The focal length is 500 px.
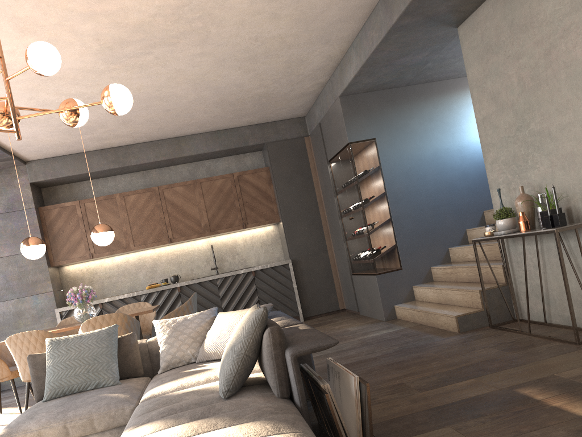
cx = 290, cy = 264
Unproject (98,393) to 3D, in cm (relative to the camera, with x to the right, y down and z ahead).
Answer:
(-127, 85, 331)

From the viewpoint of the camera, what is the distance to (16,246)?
698 centimetres

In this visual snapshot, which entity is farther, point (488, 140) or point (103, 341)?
point (488, 140)

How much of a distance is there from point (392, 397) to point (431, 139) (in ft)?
13.1

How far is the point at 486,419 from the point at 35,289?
6.40m

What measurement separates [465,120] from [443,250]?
165cm

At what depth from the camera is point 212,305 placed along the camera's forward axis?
24.0 ft

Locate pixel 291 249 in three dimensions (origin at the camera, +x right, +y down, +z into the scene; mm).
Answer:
(4, -228, 7606)

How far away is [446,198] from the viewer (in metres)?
6.22

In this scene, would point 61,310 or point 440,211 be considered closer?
point 440,211

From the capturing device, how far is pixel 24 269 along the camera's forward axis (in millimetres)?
6991

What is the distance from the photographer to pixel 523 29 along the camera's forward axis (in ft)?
12.5

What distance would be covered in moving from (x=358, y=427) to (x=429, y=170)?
4419 millimetres

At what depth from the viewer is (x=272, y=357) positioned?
95.9 inches

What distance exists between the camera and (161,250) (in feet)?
25.5

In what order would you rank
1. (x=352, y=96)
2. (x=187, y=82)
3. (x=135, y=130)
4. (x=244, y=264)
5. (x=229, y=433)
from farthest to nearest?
1. (x=244, y=264)
2. (x=135, y=130)
3. (x=352, y=96)
4. (x=187, y=82)
5. (x=229, y=433)

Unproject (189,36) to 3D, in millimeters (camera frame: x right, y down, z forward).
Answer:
(-884, -1983, 4374)

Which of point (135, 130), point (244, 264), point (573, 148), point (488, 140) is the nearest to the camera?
point (573, 148)

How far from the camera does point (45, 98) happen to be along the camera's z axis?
5.04 m

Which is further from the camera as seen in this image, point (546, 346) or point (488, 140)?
point (488, 140)

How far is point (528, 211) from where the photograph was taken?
13.0 feet

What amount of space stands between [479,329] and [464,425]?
2.23 metres

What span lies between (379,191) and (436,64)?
1.53 metres
